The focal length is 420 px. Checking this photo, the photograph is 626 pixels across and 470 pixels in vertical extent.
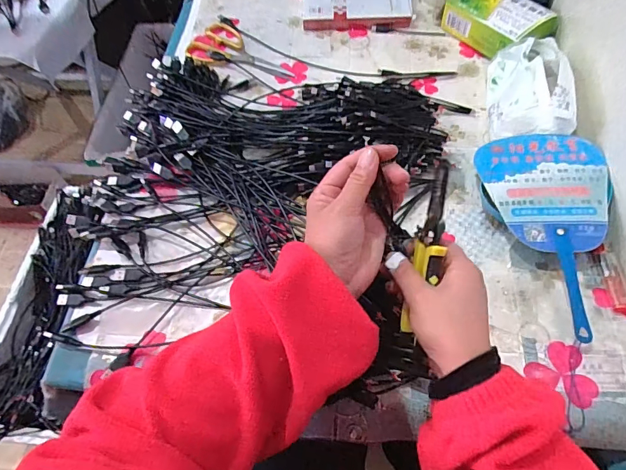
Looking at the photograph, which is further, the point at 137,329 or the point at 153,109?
the point at 153,109

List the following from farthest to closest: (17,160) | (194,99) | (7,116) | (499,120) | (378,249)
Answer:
(7,116)
(17,160)
(194,99)
(499,120)
(378,249)

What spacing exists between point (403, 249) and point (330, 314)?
0.112m

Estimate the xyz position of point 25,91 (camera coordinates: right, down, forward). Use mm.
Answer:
(-978, -486, 1436)

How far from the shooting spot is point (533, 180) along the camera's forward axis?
1.654ft

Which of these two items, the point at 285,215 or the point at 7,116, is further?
the point at 7,116

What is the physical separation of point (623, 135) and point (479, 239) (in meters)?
0.201

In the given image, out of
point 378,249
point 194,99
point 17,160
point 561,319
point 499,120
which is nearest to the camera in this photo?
point 378,249

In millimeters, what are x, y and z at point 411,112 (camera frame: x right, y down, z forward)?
(125, -156, 537)

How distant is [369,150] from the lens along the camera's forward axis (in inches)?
14.00

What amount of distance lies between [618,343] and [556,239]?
0.120 metres

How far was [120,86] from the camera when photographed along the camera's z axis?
111.8cm

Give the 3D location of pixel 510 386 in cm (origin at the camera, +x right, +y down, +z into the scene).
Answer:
(13.8, 10.6, 29.5)

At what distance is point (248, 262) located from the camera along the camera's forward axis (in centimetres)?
49.5

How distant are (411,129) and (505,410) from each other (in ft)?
1.172

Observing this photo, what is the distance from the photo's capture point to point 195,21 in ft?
2.392

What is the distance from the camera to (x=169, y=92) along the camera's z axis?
0.617m

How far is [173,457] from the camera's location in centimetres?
29.7

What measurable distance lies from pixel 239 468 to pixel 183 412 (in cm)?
7.5

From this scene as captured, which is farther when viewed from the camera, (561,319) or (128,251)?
(128,251)

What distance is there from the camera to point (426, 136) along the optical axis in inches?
21.51

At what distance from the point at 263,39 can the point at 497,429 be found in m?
0.648

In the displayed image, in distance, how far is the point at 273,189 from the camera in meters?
0.527
